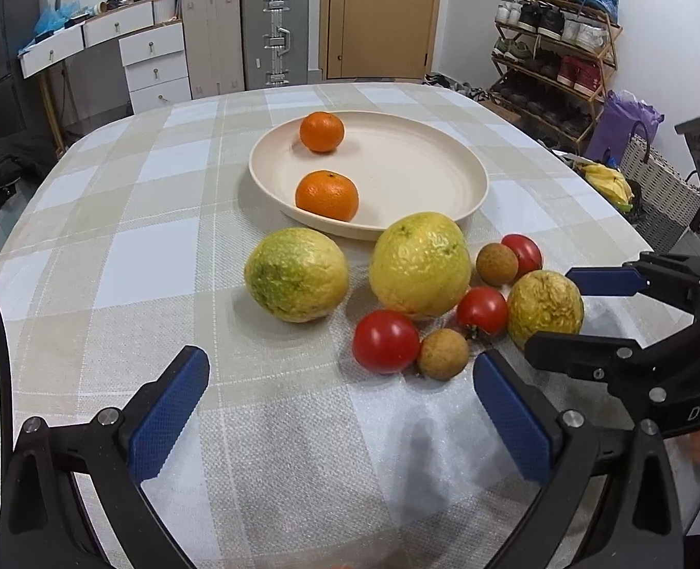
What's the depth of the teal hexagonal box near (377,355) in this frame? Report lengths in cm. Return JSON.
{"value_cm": null}

